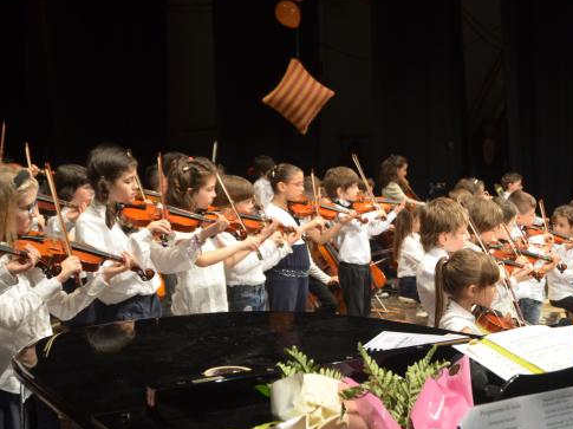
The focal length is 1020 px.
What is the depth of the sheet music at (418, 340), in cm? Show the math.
Edge pixels: (363, 346), (469, 336)
Real span ≈ 29.4 cm
Span in the image = √((469 − 363)² + (346 − 336)²) = 106 px
Depth = focal length × real span ÷ span in the image = 1020 × 29.4 ÷ 106 = 282.9 cm
